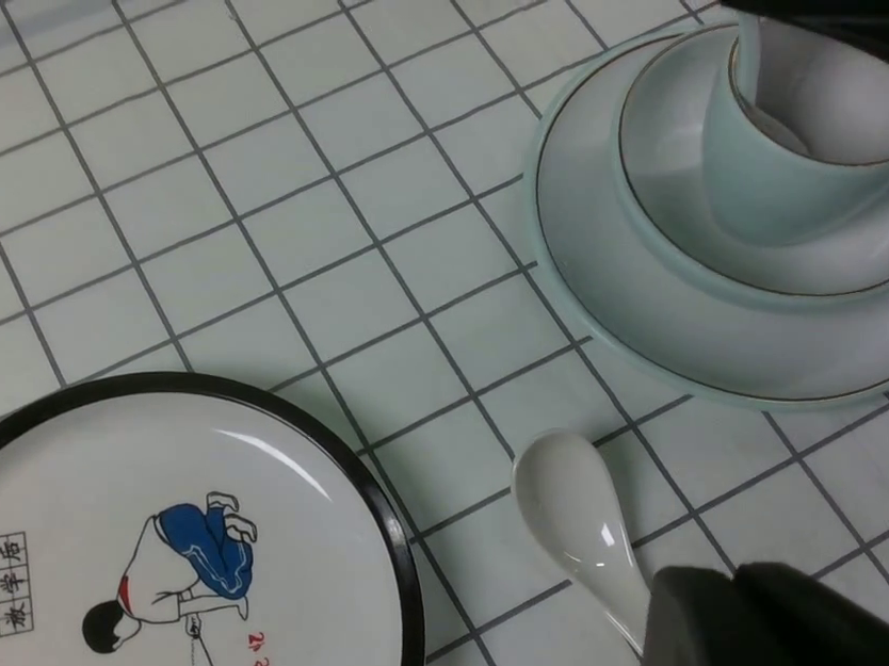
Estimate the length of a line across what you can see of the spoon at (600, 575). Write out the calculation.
True size ≈ 8.3 cm
Opposite edges: (540, 436), (634, 651)
Apparent size = √((634 − 540)² + (651 − 436)²) = 235 px
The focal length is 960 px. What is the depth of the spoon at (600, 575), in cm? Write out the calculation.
Distance = focal length × true size ÷ apparent size = 960 × 8.3 ÷ 235 = 33.9 cm
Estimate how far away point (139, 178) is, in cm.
42.1
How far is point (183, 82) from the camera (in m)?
0.440
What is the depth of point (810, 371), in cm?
37.2
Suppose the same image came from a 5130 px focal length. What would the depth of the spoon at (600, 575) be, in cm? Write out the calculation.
Distance = focal length × true size ÷ apparent size = 5130 × 8.3 ÷ 235 = 181.2 cm
